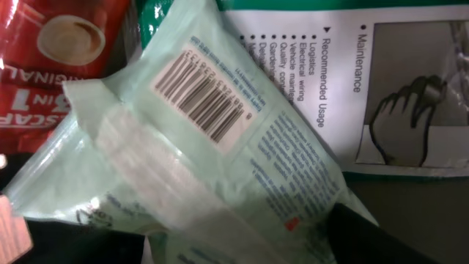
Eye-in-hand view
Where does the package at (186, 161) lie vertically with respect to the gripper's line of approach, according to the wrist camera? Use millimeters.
Up: 31 mm.
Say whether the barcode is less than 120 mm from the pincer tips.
Yes.
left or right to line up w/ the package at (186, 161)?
Left.
